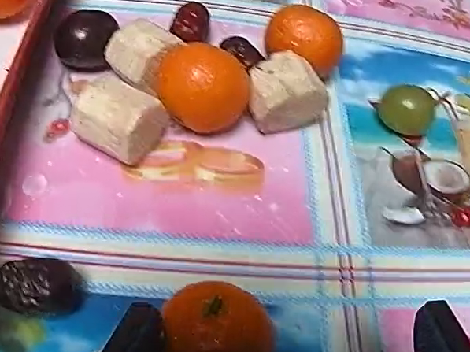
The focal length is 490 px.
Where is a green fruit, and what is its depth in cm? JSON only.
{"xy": [408, 108], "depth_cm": 21.0}
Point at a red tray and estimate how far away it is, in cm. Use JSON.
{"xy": [13, 76], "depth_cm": 15.2}
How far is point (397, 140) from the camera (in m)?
0.219
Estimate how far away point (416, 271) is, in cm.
17.9
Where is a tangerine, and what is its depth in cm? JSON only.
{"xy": [217, 336], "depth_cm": 12.1}
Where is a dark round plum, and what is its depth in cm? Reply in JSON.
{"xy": [85, 41], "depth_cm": 18.7}
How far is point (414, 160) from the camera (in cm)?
21.4
